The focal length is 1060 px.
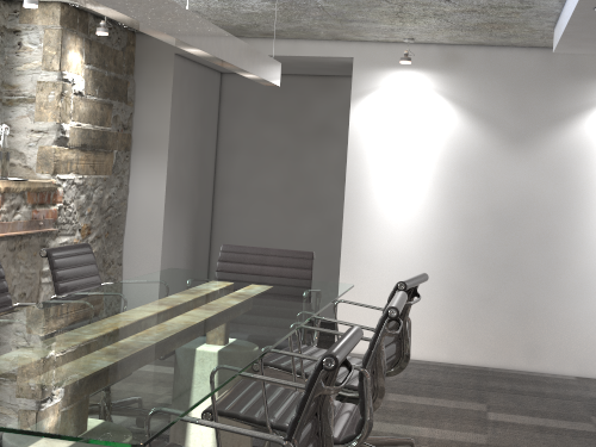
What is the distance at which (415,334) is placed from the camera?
728cm

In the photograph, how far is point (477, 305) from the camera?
721 cm

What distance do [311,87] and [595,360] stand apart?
125 inches

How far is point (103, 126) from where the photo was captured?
700cm

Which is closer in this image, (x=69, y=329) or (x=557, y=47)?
(x=69, y=329)

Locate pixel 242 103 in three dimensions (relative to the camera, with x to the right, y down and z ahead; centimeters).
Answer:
(-47, -101, 883)

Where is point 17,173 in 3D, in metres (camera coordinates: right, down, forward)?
(-1.70, -0.30, 6.30)

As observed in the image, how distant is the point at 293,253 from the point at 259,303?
3.73 feet

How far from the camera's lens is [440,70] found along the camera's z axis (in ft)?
23.6

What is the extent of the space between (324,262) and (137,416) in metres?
6.63

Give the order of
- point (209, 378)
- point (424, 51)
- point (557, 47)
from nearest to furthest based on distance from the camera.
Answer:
point (209, 378) < point (557, 47) < point (424, 51)

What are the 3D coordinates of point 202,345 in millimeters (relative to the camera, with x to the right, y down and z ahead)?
(-277, 348, 3054)

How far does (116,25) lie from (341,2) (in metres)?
2.03

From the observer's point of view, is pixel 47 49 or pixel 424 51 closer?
pixel 47 49

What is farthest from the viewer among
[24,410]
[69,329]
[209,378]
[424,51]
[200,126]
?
[200,126]

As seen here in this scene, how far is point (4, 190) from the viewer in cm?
556

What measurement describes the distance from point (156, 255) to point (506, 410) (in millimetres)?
2843

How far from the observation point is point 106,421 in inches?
82.5

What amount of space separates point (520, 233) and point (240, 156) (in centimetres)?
268

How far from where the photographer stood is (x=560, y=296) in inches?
280

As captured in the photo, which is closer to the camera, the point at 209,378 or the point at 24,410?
the point at 24,410

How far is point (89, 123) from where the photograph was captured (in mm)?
6751

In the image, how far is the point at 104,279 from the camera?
286 inches
